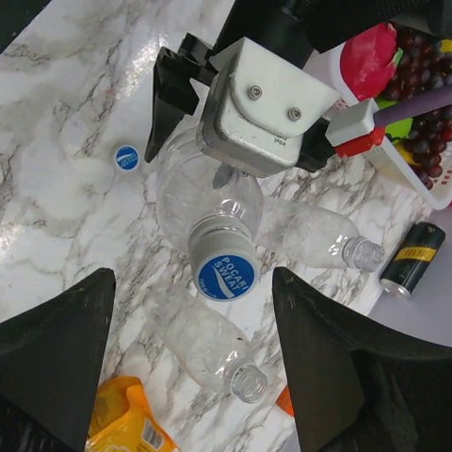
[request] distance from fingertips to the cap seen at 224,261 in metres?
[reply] 0.016
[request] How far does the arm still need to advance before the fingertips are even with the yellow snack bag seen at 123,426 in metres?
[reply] 0.012
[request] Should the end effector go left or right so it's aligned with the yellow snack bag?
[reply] left
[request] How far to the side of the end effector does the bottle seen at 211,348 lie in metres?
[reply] right 0.010
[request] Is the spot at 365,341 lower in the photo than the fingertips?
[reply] yes
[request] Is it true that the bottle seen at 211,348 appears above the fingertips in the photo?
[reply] no
